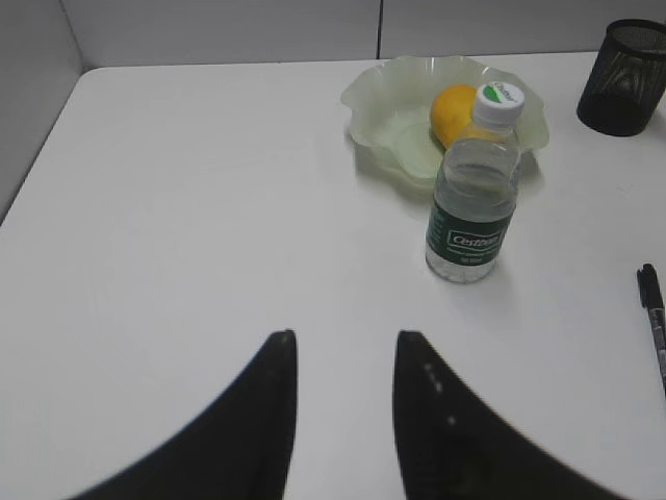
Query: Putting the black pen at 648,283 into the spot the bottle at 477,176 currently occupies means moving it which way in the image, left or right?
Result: Left
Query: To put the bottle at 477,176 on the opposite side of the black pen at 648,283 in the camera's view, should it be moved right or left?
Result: Right
